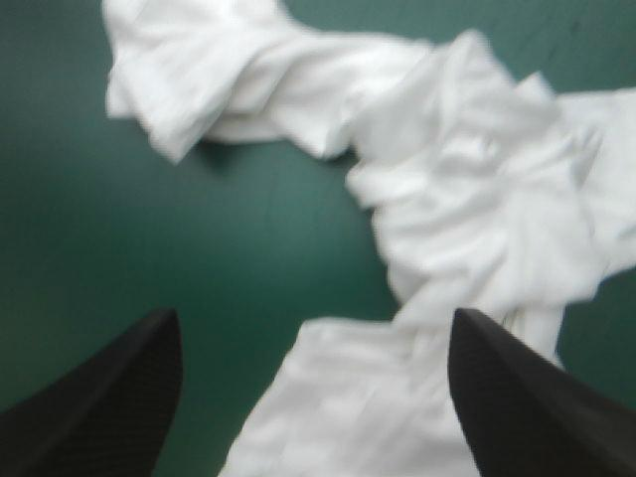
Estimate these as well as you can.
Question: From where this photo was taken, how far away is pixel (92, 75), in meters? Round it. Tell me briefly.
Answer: Roughly 0.29 m.

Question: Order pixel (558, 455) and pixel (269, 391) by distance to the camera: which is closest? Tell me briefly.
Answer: The closer one is pixel (558, 455).

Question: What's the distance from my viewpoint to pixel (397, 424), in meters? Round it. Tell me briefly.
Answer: 0.26 m.

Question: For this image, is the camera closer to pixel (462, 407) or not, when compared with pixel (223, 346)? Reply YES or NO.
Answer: YES.

